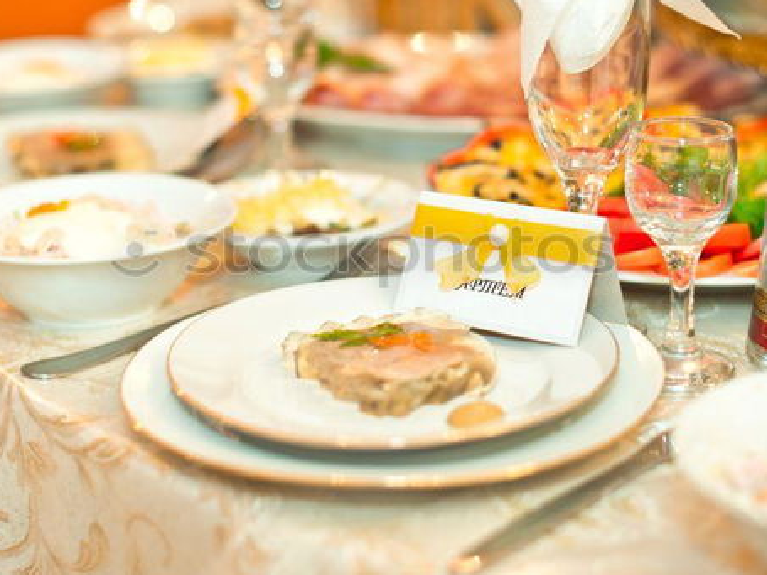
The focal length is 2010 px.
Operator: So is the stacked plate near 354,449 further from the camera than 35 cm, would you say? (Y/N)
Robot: Y
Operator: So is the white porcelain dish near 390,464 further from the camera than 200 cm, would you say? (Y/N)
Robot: N
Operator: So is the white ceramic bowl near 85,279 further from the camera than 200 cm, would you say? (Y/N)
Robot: N
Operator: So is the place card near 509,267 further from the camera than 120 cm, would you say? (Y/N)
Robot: N
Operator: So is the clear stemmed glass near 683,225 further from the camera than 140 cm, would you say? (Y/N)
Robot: N
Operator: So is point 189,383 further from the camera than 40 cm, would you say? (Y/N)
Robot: Y
